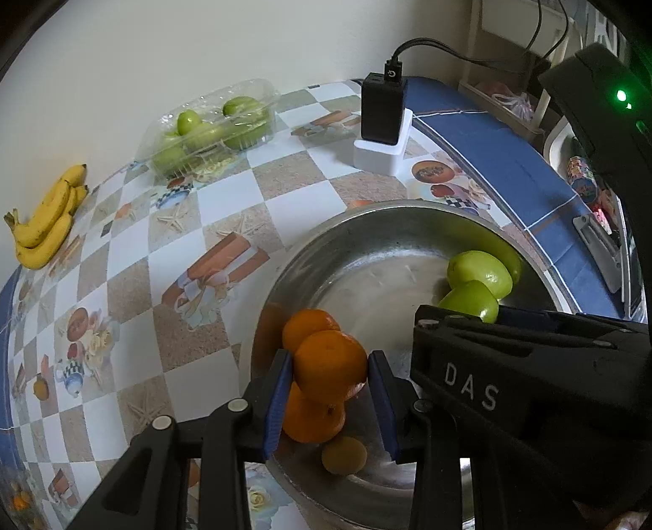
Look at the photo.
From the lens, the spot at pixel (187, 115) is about 29.3 cm away.
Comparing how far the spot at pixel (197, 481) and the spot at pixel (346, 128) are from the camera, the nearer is the spot at pixel (197, 481).
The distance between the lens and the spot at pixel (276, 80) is 35.8 cm.
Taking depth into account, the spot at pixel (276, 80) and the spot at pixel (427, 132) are 26.6 cm apart.
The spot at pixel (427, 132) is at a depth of 30.2 cm.
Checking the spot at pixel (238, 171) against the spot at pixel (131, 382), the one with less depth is the spot at pixel (131, 382).
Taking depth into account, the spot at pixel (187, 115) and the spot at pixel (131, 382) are 34.8 cm apart.
